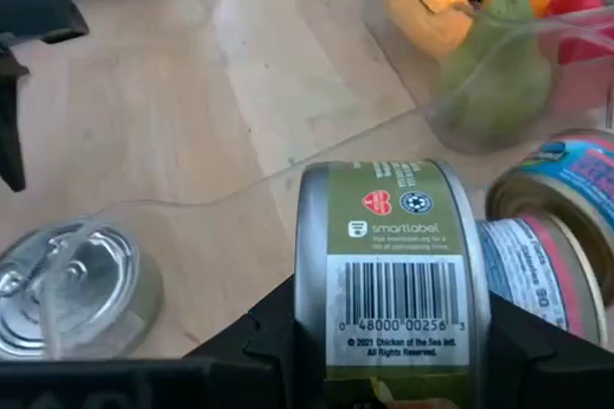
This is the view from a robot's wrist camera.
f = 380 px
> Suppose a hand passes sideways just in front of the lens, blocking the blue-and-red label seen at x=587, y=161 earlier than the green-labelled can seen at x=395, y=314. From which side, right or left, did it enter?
right
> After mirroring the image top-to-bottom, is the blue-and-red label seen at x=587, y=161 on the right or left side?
right
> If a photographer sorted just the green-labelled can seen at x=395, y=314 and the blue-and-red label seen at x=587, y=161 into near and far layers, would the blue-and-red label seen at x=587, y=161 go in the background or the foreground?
the background
